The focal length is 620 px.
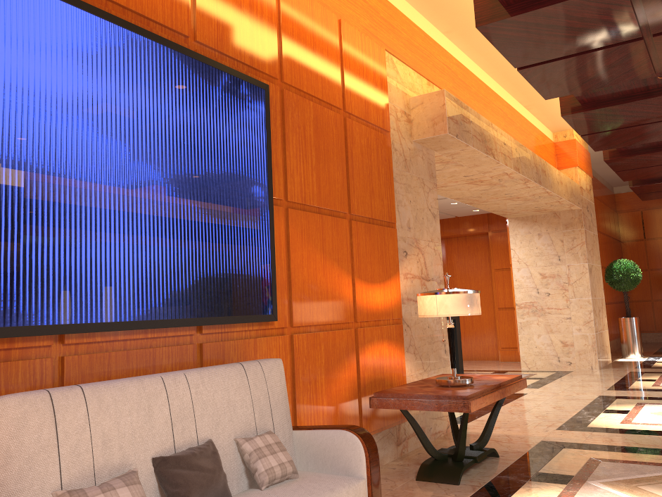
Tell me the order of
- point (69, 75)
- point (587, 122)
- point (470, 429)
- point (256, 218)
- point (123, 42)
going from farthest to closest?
point (587, 122)
point (470, 429)
point (256, 218)
point (123, 42)
point (69, 75)

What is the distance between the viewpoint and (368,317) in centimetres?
473

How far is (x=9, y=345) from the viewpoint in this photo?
7.78 ft

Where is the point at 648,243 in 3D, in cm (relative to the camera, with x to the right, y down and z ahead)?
(836, -14, 1649)

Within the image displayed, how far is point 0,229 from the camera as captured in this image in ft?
7.62

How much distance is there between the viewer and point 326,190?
4395 mm

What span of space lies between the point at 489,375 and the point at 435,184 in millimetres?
2057

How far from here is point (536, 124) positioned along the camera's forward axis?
33.5 ft

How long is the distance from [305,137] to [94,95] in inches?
68.6

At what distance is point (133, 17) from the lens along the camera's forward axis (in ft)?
10.0

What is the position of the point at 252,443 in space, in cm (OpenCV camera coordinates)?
(-36, 89, 290)

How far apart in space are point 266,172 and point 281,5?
1.23m

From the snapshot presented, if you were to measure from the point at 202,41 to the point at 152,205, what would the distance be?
3.51 feet

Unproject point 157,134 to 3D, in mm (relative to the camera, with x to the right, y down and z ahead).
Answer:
(-850, -556, 3025)

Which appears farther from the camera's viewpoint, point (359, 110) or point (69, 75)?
point (359, 110)

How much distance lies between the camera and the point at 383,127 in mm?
5266

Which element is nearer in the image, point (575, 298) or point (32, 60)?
point (32, 60)

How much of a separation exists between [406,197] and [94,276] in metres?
3.47

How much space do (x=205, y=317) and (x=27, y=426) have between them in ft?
3.79

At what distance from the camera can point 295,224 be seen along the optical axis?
4.03 m

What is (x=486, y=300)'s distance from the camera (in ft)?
43.9

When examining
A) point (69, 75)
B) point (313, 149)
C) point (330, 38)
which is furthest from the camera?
point (330, 38)

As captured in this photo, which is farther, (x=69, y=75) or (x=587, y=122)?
(x=587, y=122)
